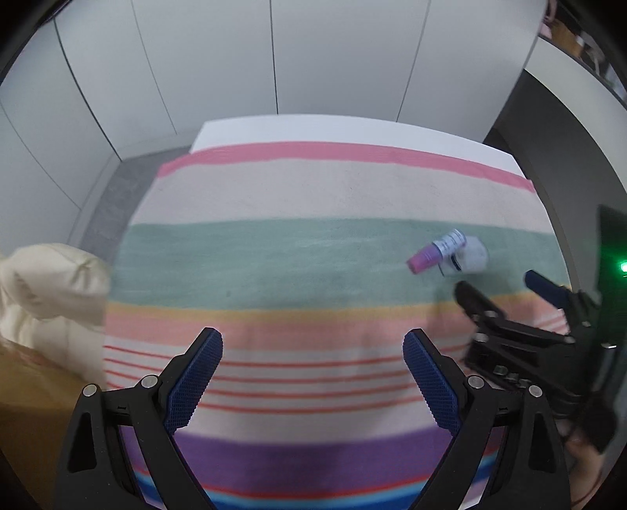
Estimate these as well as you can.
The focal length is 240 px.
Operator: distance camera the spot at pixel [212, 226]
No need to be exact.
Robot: 21 cm.
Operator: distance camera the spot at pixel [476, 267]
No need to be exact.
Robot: 20 cm.
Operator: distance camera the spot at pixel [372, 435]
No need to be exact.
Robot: 15 cm.
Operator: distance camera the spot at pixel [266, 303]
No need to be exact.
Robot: 19 cm.
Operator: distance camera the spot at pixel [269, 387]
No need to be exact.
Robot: 16 cm.
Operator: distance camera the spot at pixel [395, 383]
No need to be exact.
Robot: 17 cm.
